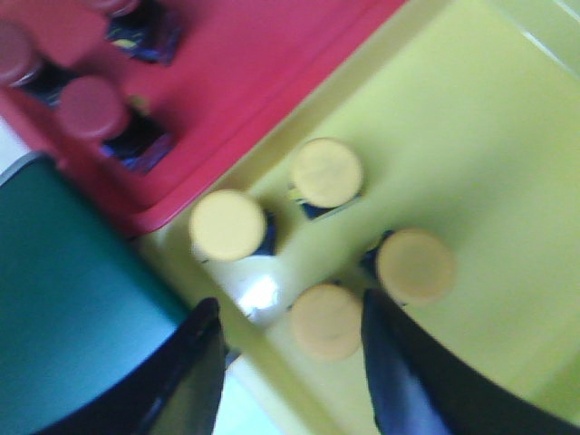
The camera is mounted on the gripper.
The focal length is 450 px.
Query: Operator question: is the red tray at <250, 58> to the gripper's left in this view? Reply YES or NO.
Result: YES
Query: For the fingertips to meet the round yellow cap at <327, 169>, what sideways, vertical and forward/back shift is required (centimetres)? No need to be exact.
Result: You'd move 2 cm to the right, 1 cm up and 13 cm forward.
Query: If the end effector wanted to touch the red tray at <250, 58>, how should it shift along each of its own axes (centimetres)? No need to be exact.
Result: The TCP reaches the red tray at <250, 58> after a tool-frame translation of 3 cm to the left, 6 cm up and 24 cm forward.
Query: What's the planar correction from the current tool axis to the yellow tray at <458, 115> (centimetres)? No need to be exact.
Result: The move is 11 cm to the right and 2 cm up.
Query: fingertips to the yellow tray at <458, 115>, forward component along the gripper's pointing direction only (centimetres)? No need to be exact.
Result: 21 cm or so.
